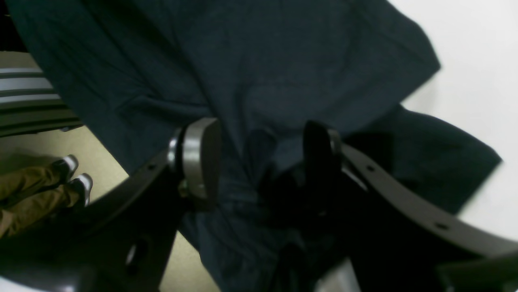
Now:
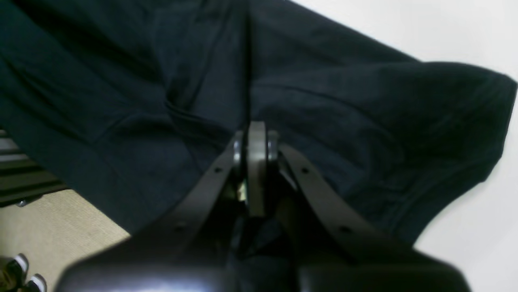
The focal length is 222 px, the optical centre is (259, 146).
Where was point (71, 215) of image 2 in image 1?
hidden
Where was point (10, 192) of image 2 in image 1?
[58, 121]
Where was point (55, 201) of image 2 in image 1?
hidden
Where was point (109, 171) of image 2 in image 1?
[120, 129]
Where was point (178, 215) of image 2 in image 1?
on the gripper
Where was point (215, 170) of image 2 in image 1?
on the gripper
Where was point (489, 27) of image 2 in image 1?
[500, 72]
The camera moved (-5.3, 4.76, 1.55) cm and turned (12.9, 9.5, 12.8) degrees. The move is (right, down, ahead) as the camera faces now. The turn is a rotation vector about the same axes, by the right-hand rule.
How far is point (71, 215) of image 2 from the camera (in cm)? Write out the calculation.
In image 1: hidden, so can't triangulate
Depth by eye ≈ 107.5 cm
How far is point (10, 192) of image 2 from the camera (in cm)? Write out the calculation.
In image 1: (58, 121)
Lens distortion: too large to triangulate
Depth by eye ≈ 23.6 cm
